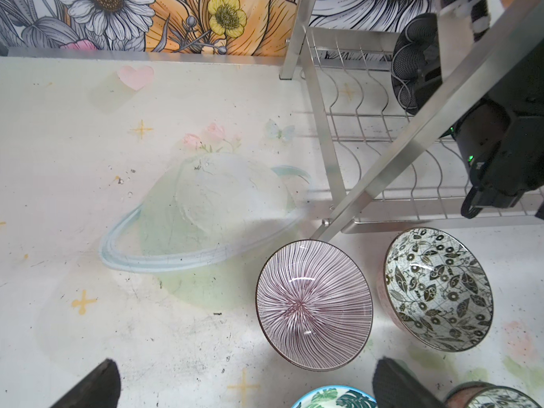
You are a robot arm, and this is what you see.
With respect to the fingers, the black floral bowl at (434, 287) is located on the right.
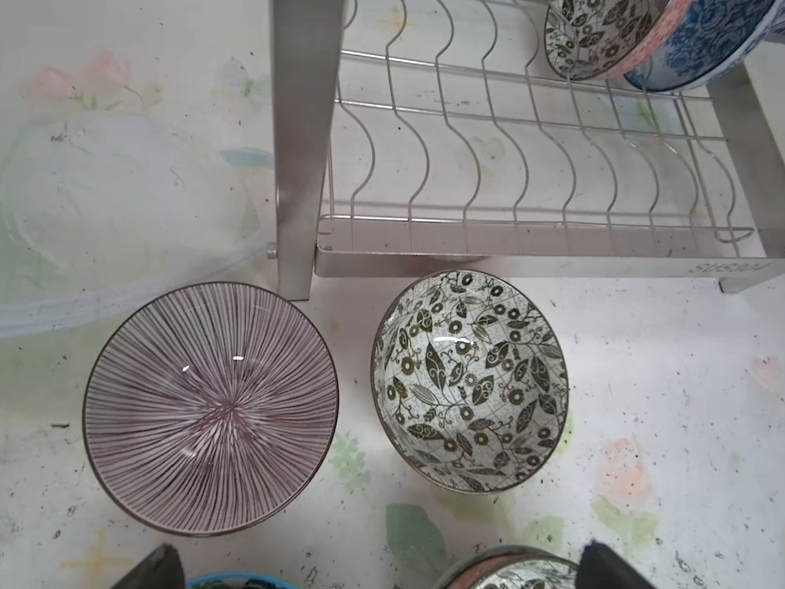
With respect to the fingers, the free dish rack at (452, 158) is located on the right.
